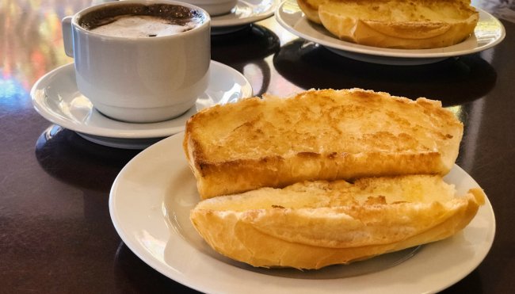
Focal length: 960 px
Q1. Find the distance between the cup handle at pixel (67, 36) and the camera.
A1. 63.5 centimetres.

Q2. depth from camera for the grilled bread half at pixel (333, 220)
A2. 46.8 centimetres.

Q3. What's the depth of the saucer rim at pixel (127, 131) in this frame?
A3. 58.3 centimetres.

